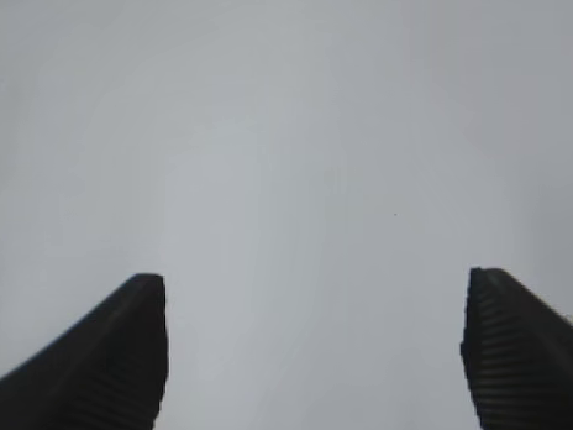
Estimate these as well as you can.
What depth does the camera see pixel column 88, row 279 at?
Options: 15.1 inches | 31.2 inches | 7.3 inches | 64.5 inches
15.1 inches
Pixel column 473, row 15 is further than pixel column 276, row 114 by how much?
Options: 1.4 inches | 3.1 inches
3.1 inches
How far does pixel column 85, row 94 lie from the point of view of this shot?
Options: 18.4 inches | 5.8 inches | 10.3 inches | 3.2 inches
18.4 inches
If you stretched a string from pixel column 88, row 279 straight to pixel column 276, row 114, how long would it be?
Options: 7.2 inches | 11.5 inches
7.2 inches
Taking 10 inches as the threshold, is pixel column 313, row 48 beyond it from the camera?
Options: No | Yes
Yes
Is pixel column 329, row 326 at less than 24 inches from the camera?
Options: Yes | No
Yes
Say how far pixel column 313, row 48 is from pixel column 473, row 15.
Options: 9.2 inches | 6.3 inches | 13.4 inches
6.3 inches
